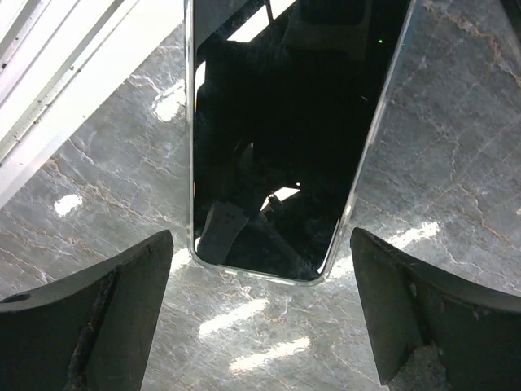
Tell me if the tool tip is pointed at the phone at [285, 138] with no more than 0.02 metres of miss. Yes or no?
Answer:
No.
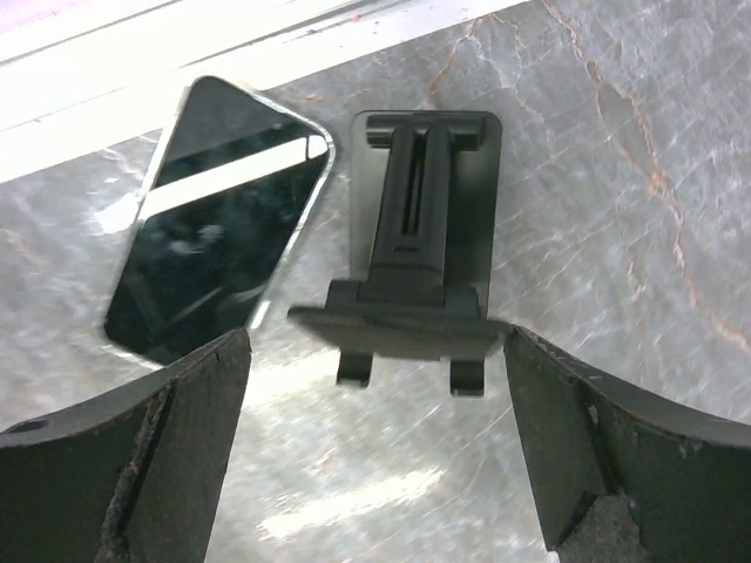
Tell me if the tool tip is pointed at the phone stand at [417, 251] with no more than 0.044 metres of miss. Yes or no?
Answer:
Yes.
